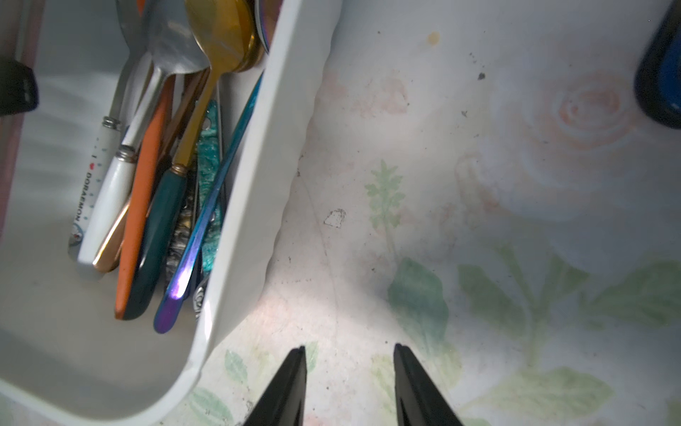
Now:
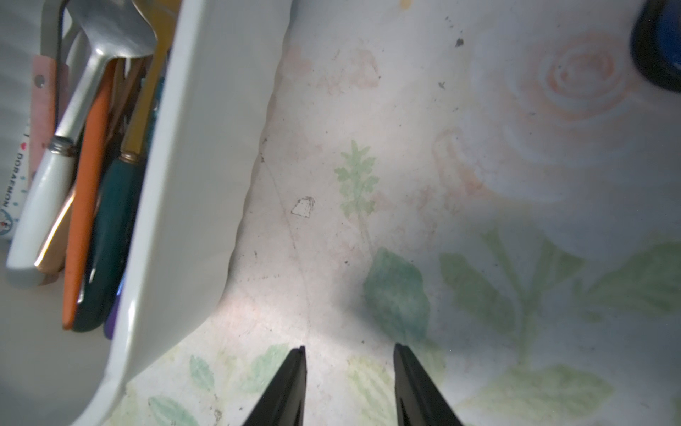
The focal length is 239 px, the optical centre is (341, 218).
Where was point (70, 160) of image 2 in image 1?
[132, 167]
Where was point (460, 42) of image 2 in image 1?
[482, 75]
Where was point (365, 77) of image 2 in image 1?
[394, 103]
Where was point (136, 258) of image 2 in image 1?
[218, 265]
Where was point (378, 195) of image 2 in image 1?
[404, 210]
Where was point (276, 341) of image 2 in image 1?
[306, 339]
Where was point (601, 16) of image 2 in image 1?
[608, 58]
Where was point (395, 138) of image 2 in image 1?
[421, 159]
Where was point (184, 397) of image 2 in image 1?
[219, 388]
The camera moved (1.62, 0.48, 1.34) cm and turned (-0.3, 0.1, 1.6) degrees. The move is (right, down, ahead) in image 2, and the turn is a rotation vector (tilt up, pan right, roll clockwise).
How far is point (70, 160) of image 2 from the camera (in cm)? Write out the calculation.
In image 1: (132, 167)
Lens distortion: small
With the camera's turn undone = (132, 167) rotated by (0.3, -0.1, -1.6) degrees = (130, 171)
Disparity in x = 130 − 70 = 60 px
Pixels from centre = 130 − 341 = -211 px
Depth = (focal length × move right − pixels from centre × move ahead) ÷ disparity = (239 × 1.62 − (-211) × 1.34) ÷ 60 = (387.18 − (-282.74)) ÷ 60 = 669.92 ÷ 60 = 11.2 cm
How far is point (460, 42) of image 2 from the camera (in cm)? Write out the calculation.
In image 1: (482, 75)
Lens distortion: small, but non-square pixels can throw off triangulation
Estimated depth ≈ 11.5 cm
